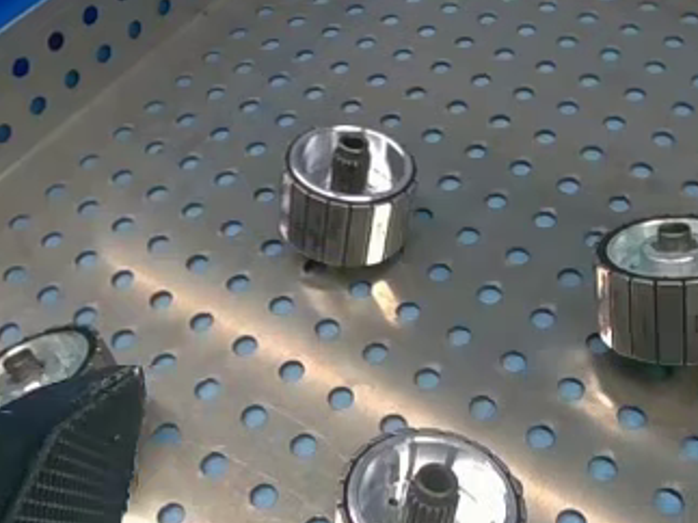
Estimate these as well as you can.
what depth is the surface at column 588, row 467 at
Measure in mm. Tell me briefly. Looks like 206 millimeters.
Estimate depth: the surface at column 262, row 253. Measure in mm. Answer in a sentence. I'd say 266 millimeters.
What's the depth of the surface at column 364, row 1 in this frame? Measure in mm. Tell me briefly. Roughly 360 millimeters.
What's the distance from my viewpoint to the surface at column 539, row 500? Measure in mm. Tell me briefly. 201 millimeters.
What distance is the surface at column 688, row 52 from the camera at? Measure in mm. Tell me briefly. About 313 millimeters.
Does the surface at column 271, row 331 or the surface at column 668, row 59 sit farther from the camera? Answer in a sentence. The surface at column 668, row 59, it's more distant.
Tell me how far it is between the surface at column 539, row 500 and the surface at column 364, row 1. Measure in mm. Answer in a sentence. I get 232 millimeters.
